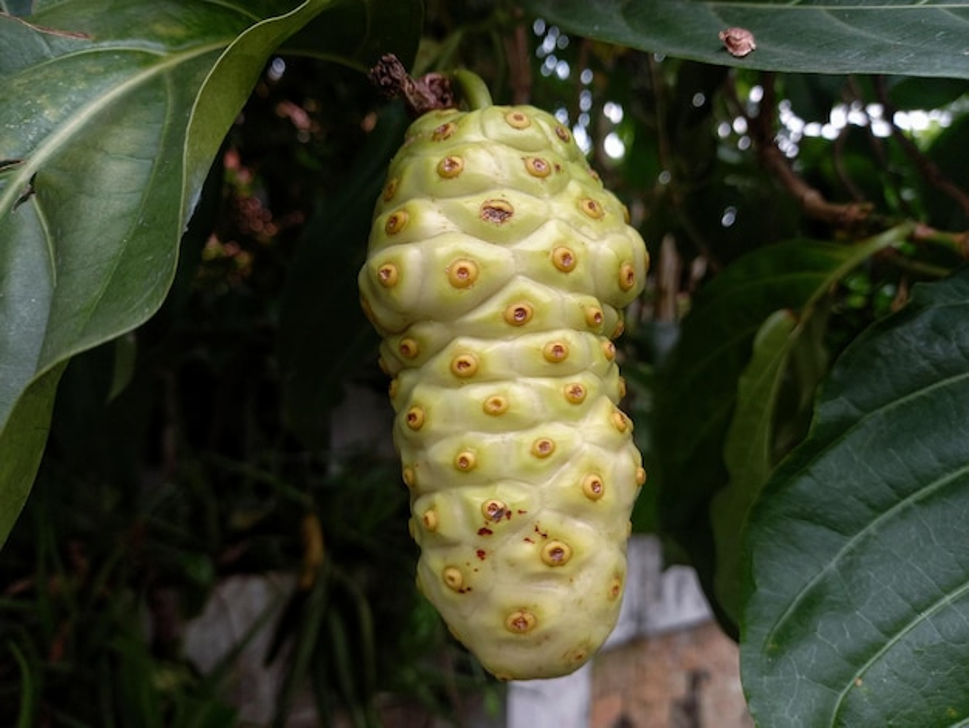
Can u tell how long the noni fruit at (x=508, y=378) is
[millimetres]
108 millimeters.

